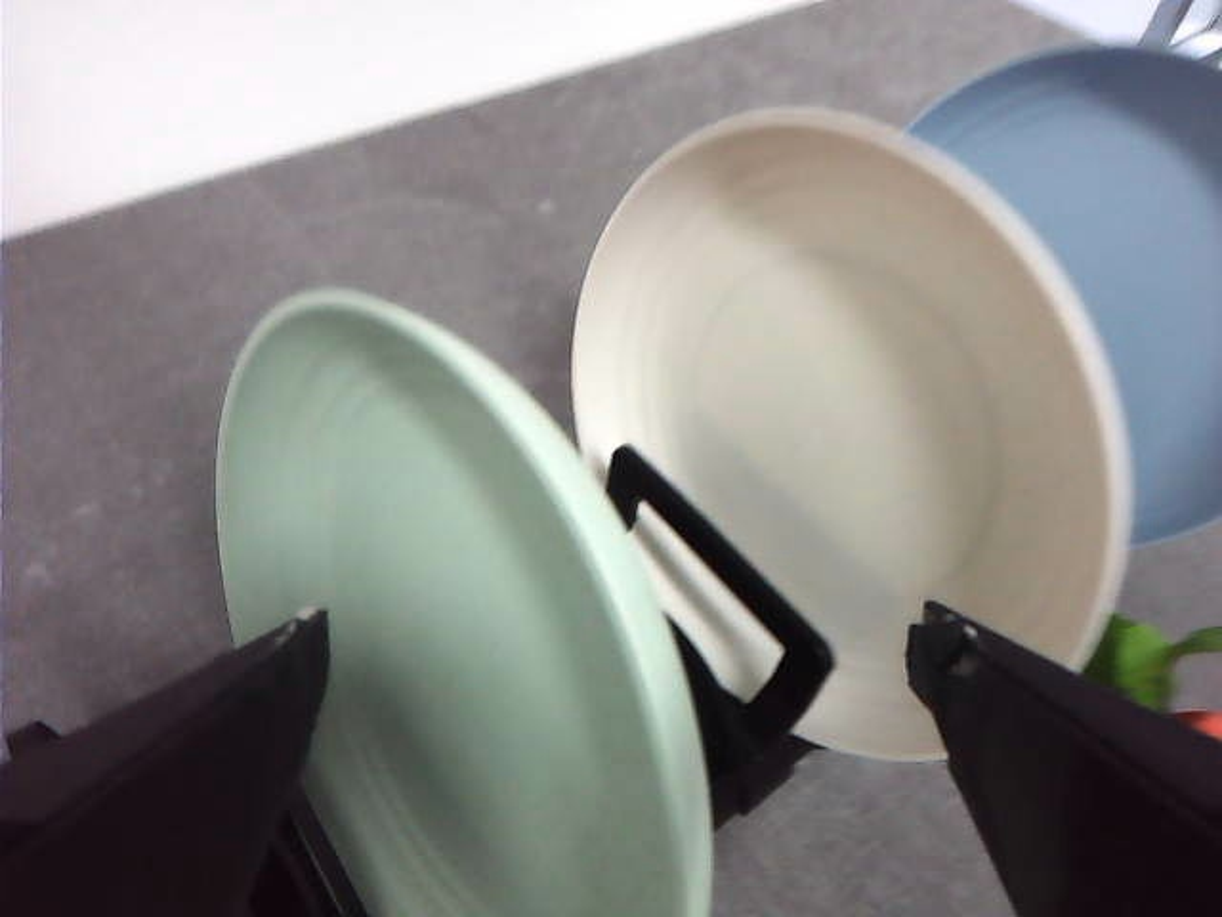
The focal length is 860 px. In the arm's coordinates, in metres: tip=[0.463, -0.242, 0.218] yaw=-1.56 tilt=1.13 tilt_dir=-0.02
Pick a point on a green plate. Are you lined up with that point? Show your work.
Green plate: at (506, 765)
Going straight down, the gripper lands at: (608, 808)
Error right in the image ~ -0.025 m
Error up in the image ~ 0.026 m
Image right, in the arm's axes = (cos(yaw), sin(yaw)) = (cos(-1.56), sin(-1.56)) = (0.011, -1.000)
Image up, in the arm's axes = (-sin(yaw), cos(yaw)) = (1.000, 0.011)
Move = error right * image right + error up * image up = -0.025 * (0.011, -1.000) + 0.026 * (1.000, 0.011) = (0.026, 0.025) m
New position = tip + move = (0.463, -0.242) + (0.026, 0.025) = (0.489, -0.217) m
Length of the move = sqrt(0.026**2 + 0.025**2) = 0.036 m
Lined up (within 0.02 m)? 0.036 >= 0.02, so no
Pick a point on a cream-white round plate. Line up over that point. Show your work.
Cream-white round plate: at (837, 342)
Going straight down, the gripper lands at: (608, 808)
Error right in the image ~ 0.069 m
Error up in the image ~ 0.141 m
Image right, in the arm's axes = (cos(yaw), sin(yaw)) = (cos(-1.56), sin(-1.56)) = (0.011, -1.000)
Image up, in the arm's axes = (-sin(yaw), cos(yaw)) = (1.000, 0.011)
Move = error right * image right + error up * image up = 0.069 * (0.011, -1.000) + 0.141 * (1.000, 0.011) = (0.142, -0.067) m
New position = tip + move = (0.463, -0.242) + (0.142, -0.067) = (0.605, -0.309) m
Length of the move = sqrt(0.142**2 + (-0.067)**2) = 0.157 m
Lined up to begin with (within 0.02 m)? 0.157 >= 0.02, so no
